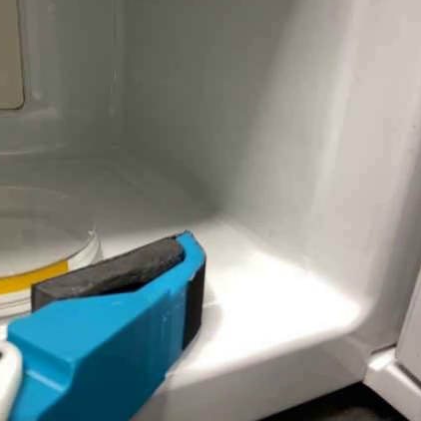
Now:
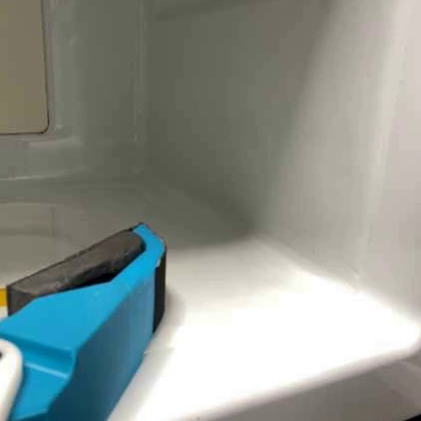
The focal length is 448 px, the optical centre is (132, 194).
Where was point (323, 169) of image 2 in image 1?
[282, 158]
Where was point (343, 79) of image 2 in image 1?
[302, 75]
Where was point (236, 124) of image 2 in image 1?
[206, 109]
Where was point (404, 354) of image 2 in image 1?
[345, 330]
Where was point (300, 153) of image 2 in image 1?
[262, 142]
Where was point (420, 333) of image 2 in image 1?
[359, 312]
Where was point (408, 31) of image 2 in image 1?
[361, 36]
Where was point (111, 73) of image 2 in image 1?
[86, 51]
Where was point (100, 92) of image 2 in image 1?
[75, 70]
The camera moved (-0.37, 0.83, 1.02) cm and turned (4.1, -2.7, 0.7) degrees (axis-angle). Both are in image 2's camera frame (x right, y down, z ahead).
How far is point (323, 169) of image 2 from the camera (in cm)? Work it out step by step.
Same point in image 1: (282, 158)
Lens distortion: small
Corrected for the turn = (282, 158) rotated by (-4.1, 2.7, -0.7) degrees = (305, 188)
Shift in y = 188 - 169 = 19 px
Pixels from centre = 188 - 194 = -6 px
Depth = (focal length · move down - pixels from centre · move ahead) / shift = (448 · 0.83 - (-6) · 1.02) / 19 = (371.84 - (-6.12)) / 19 = 377.96 / 19 = 19.9 cm
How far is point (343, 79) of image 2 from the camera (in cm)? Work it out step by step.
Same point in image 1: (302, 75)
Lens distortion: small
Corrected for the turn = (302, 75) rotated by (-4.1, 2.7, -0.7) degrees = (322, 105)
Shift in y = 105 - 79 = 26 px
Pixels from centre = 105 - 194 = -89 px
Depth = (focal length · move down - pixels from centre · move ahead) / shift = (448 · 0.83 - (-89) · 1.02) / 26 = (371.84 - (-90.78)) / 26 = 462.62 / 26 = 17.8 cm
